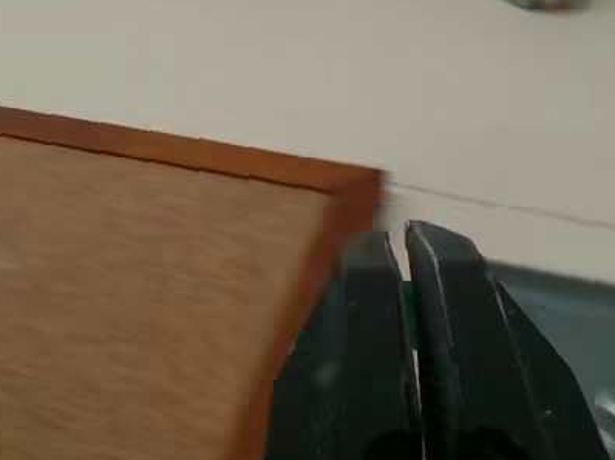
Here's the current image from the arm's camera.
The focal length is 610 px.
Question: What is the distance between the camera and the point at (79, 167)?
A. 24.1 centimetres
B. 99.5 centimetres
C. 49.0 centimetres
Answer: A

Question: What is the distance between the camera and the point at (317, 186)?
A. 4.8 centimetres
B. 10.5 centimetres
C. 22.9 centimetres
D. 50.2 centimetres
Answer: C

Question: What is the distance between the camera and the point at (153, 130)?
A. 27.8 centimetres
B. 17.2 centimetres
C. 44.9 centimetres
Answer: A

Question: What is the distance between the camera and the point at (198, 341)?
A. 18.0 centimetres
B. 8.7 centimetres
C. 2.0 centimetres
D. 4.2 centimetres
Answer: A

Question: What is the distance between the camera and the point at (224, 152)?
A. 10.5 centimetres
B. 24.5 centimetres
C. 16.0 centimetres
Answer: B

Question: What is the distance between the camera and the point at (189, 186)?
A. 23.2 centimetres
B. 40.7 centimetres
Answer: A

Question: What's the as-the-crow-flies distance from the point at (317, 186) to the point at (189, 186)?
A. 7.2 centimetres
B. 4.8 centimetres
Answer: B

